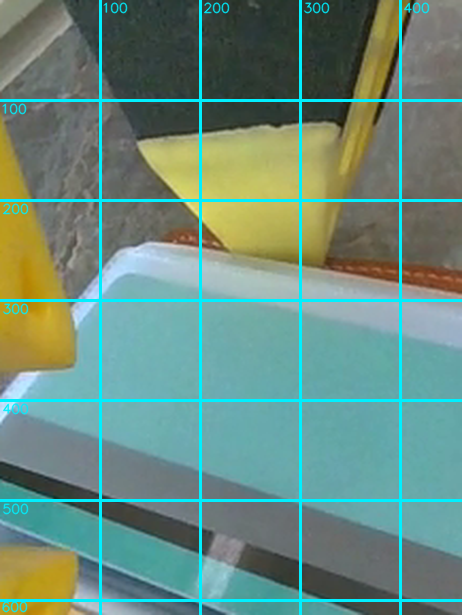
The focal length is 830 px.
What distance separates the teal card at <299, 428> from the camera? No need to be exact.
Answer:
0.13 m, roughly.
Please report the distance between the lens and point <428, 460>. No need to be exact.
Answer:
It's 0.12 m away.
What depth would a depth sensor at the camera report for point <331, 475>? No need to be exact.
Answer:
It's about 0.12 m away.
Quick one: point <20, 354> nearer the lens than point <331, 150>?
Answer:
Yes.
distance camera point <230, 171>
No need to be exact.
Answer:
Roughly 0.15 m.
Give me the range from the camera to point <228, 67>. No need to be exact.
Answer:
Approximately 0.14 m.
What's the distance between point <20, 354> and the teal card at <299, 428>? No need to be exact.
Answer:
0.06 m
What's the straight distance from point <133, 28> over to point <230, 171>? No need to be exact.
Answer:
It comes to 0.03 m.
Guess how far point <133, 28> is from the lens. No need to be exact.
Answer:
Maybe 0.15 m.
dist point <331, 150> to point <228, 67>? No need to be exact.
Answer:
About 0.02 m apart.
